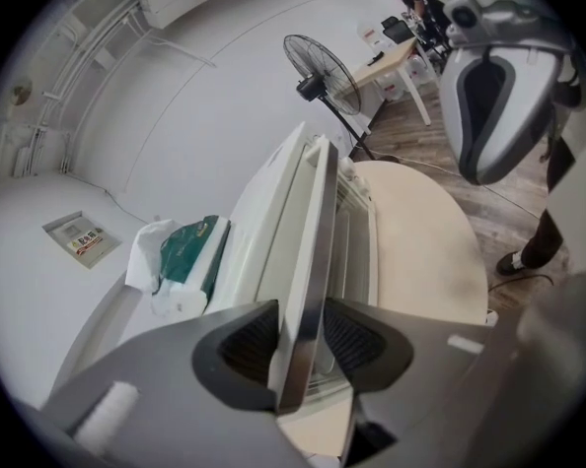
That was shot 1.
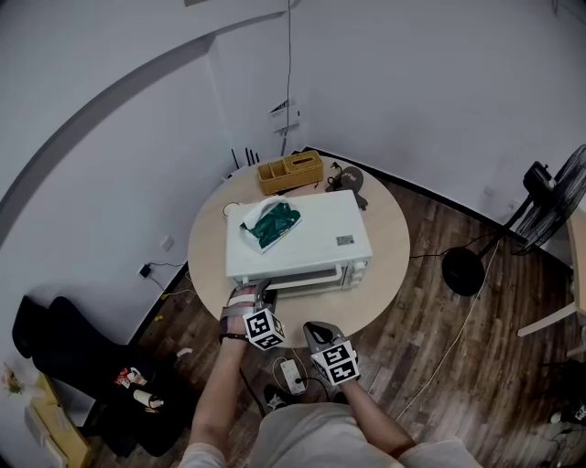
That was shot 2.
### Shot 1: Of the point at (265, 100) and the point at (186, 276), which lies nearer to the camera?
the point at (186, 276)

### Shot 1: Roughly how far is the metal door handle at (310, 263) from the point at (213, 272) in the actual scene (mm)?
109 mm

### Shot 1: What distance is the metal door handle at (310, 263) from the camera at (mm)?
101 mm

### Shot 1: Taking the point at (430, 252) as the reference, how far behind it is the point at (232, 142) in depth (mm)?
1051 mm

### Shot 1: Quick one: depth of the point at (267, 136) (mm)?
1356 mm

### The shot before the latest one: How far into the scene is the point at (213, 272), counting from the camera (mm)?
147 mm

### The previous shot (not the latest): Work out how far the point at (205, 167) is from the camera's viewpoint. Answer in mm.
1250 mm

